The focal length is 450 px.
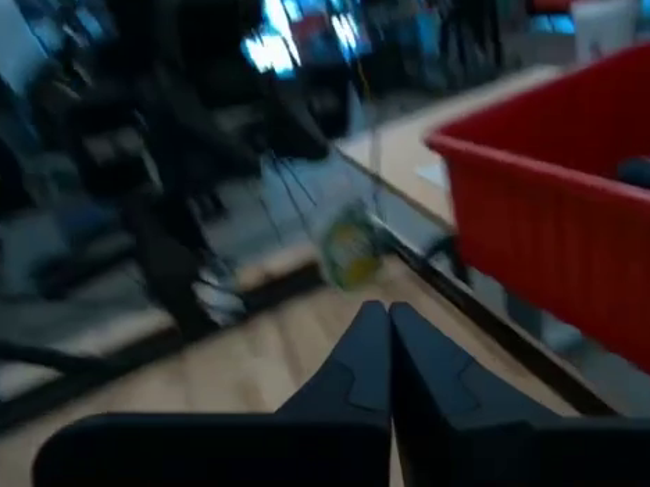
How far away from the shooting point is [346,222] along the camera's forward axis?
0.70 metres

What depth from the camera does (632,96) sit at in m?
0.63

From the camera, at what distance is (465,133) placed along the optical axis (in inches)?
23.34

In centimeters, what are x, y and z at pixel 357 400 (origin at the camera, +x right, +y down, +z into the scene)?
(0.4, 2.1, 6.1)

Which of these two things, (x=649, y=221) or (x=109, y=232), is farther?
(x=109, y=232)

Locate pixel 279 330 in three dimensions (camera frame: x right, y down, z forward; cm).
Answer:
(-7.0, 13.9, 72.0)

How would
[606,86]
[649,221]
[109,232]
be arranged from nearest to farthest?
[649,221], [606,86], [109,232]

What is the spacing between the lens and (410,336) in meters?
0.09

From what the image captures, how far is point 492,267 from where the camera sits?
1.923 feet

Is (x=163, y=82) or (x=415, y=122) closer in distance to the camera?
(x=163, y=82)

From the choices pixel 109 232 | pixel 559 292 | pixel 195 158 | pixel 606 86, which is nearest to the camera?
pixel 195 158

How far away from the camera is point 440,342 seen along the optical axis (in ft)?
0.27

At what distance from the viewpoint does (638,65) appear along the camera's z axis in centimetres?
61.4

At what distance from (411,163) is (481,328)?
1.861ft

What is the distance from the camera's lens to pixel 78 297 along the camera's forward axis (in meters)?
1.02

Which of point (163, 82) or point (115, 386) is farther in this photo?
point (115, 386)

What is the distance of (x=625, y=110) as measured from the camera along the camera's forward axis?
2.100 ft

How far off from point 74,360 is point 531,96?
2.520ft

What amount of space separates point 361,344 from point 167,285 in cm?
66.1

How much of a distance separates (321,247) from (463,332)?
9.82 inches

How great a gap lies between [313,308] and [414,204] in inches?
12.65

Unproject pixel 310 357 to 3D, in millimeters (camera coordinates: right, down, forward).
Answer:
(-20, 162, 647)

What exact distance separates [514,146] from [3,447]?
84.9 cm
